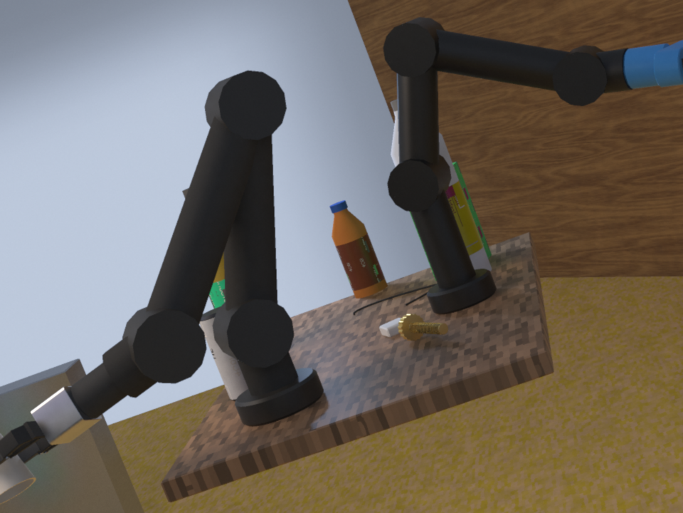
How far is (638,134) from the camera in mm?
5620

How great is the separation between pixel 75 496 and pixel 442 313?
9.637 ft

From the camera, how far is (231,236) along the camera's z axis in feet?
6.135

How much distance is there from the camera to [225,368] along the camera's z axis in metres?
2.056

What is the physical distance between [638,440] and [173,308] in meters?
2.623

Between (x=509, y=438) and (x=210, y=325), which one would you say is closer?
(x=210, y=325)

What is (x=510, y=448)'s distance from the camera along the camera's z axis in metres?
4.465

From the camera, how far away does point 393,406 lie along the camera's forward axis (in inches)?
68.37

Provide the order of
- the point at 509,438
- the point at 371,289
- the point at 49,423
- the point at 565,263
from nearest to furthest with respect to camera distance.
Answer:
the point at 49,423 → the point at 371,289 → the point at 509,438 → the point at 565,263

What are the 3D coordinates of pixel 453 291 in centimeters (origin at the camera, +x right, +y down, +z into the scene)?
(16.5, 5.2, 208.7)

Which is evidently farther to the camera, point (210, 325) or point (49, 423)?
point (210, 325)

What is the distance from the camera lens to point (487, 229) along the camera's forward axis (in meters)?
6.982

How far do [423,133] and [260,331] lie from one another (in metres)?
0.414

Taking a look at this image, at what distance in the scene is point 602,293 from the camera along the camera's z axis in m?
5.970

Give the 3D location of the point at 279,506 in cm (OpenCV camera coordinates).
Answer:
(-21.0, 84.2, 478.5)

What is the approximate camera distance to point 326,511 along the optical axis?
4.550 metres

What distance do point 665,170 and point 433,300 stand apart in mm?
3652

